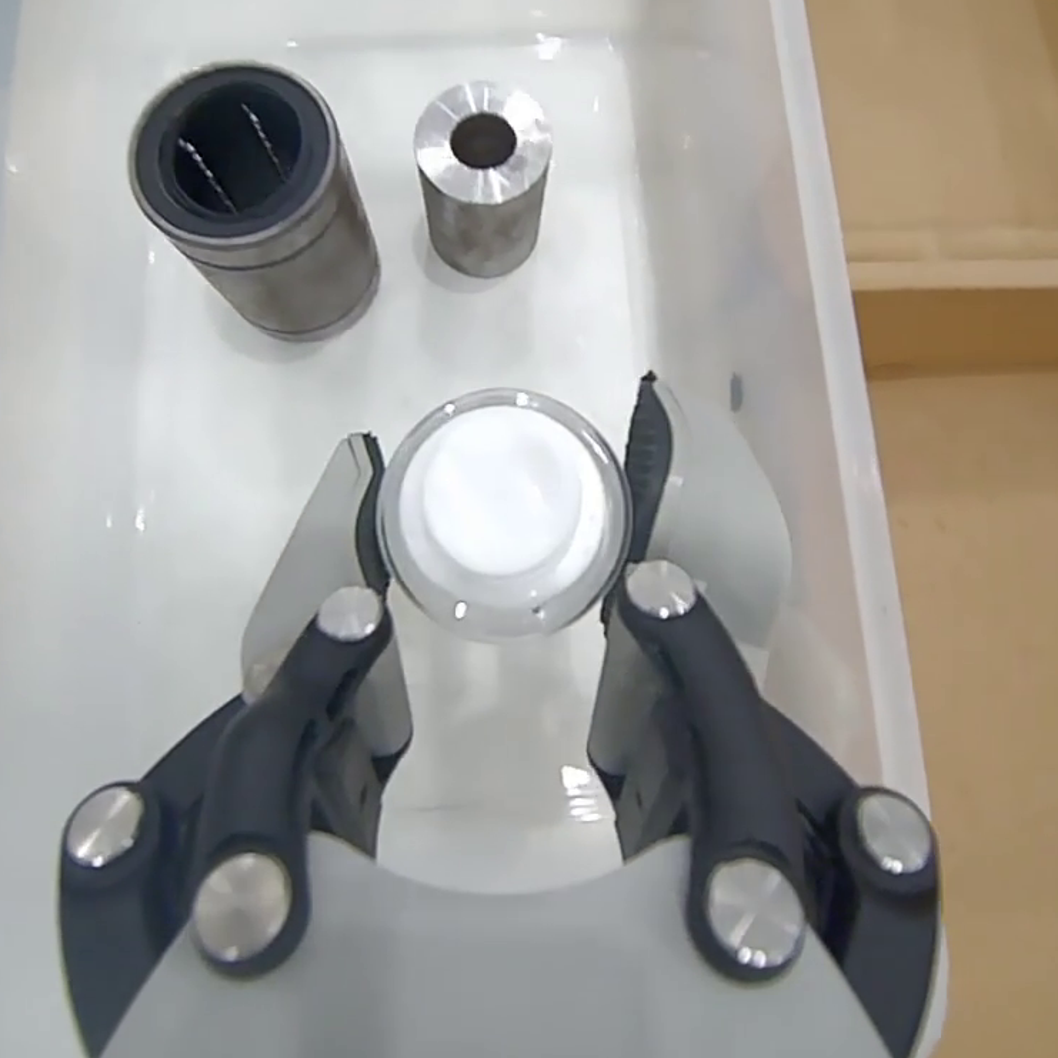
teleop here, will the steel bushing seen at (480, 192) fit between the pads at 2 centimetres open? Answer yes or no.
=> no
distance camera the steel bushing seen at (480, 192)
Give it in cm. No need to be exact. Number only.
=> 18
